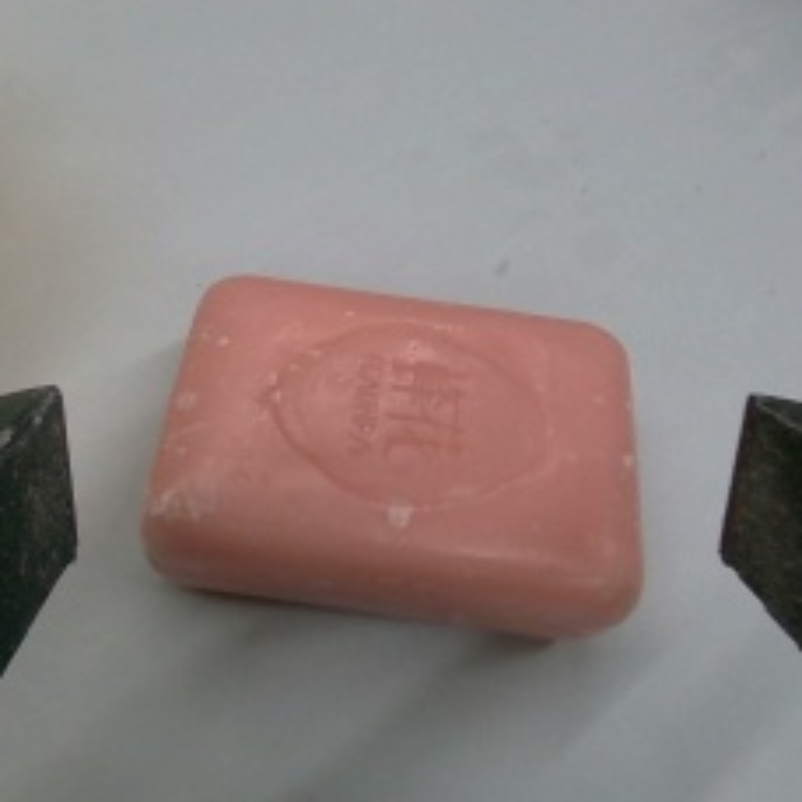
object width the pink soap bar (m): 0.051
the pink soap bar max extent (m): 0.072
